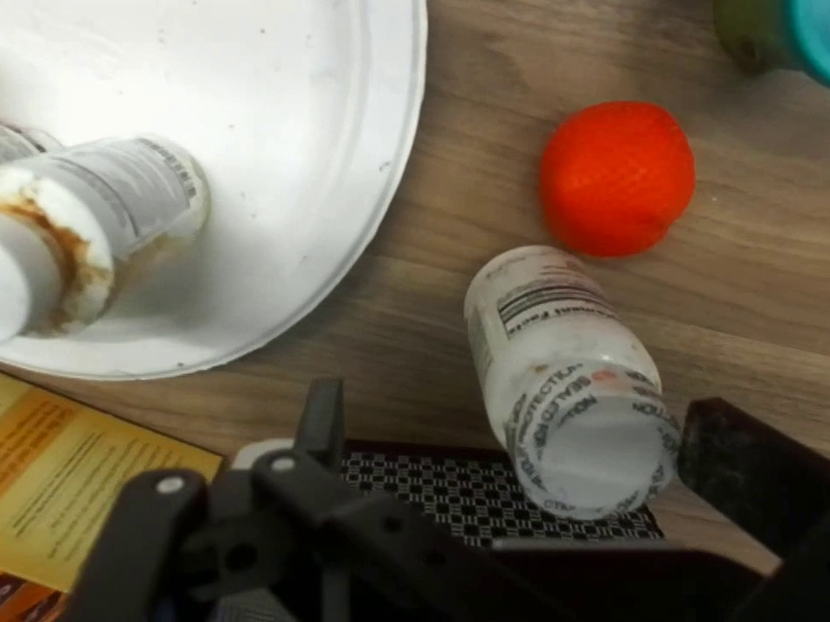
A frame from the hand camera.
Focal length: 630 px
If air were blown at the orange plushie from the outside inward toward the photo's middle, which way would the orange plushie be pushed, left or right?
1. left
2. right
1. left

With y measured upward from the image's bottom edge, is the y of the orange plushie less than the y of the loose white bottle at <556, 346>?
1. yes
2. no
2. no

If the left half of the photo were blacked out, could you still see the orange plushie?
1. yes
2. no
1. yes

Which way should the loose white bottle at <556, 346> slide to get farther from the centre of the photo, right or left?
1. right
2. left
1. right

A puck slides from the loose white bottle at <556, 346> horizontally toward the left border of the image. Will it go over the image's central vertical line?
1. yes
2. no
1. yes

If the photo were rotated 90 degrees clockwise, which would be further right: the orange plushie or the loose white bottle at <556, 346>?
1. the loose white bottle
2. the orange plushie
2. the orange plushie

